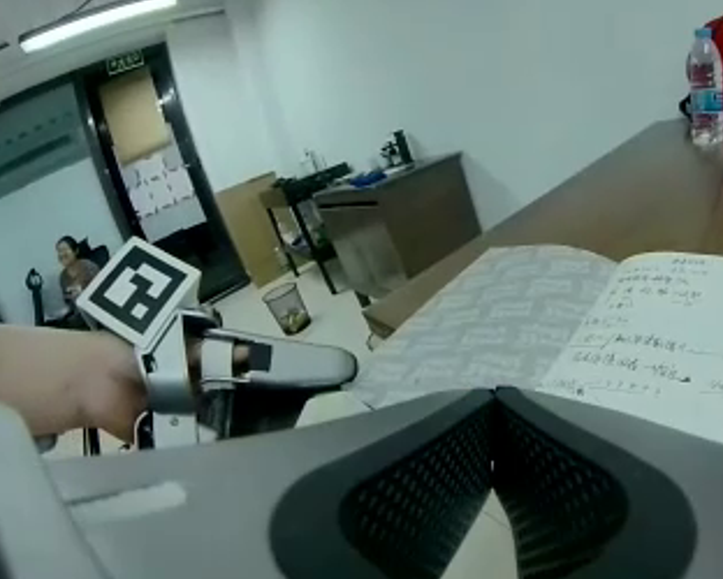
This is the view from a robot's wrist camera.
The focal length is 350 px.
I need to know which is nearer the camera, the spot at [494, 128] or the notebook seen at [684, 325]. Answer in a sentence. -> The nearer one is the notebook seen at [684, 325].
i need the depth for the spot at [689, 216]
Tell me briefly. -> 0.238 meters, roughly.
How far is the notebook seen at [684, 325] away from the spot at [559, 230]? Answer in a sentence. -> It's about 0.222 meters.
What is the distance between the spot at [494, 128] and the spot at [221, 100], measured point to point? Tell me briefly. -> approx 3.109 meters
